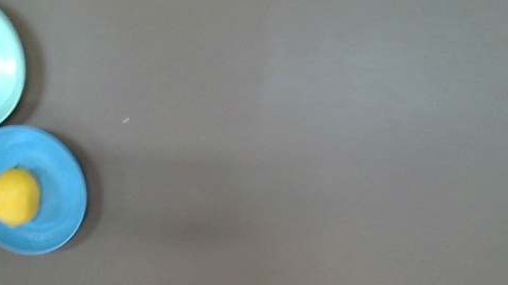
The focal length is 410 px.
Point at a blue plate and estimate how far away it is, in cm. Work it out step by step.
Location: (32, 148)
Endpoints: (25, 126), (25, 253)
Apparent size = 253 − 126 = 127 px
Actual size ≈ 20.3 cm
Distance from the camera = focal length × actual size ÷ apparent size = 410 × 20.3 ÷ 127 = 65.5 cm
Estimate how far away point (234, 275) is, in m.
0.645
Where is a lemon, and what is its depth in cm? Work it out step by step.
Location: (15, 195)
Endpoints: (15, 167), (15, 226)
Apparent size = 226 − 167 = 59 px
Actual size ≈ 8.8 cm
Distance from the camera = focal length × actual size ÷ apparent size = 410 × 8.8 ÷ 59 = 61.2 cm
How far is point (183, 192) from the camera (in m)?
0.624
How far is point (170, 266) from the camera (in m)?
0.654
